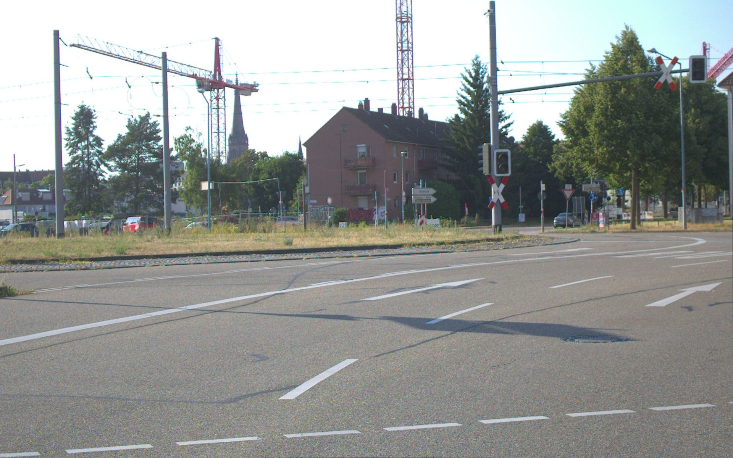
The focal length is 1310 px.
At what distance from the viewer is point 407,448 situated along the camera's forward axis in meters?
8.29

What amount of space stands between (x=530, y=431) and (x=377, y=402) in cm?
159

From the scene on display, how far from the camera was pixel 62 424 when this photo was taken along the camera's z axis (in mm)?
9144

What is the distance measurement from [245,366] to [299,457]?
4578 mm

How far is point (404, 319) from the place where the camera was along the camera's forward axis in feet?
55.9

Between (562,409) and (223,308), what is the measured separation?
9.91m

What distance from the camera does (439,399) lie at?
10.3 metres

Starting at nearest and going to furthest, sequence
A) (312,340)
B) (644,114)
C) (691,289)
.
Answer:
(312,340), (691,289), (644,114)

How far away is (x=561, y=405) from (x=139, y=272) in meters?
18.5

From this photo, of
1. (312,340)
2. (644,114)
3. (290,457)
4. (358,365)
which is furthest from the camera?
(644,114)

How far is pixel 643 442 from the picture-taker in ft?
27.8

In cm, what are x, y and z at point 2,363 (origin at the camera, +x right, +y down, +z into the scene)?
(-351, 134, 1270)

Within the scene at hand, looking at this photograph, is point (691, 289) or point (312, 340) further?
point (691, 289)

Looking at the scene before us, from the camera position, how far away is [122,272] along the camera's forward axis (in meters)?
27.6

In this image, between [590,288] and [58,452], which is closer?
[58,452]

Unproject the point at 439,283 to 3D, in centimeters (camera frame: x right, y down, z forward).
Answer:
(135, 104, 2324)

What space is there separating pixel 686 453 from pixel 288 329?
845 cm

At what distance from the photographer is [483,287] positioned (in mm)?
22223

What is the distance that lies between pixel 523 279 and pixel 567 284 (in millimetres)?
1441

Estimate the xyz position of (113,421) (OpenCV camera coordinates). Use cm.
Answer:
(-177, 138, 924)

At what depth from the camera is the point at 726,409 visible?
9.77 meters

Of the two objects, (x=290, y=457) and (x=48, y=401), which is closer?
(x=290, y=457)

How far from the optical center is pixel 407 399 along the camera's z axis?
10324 mm
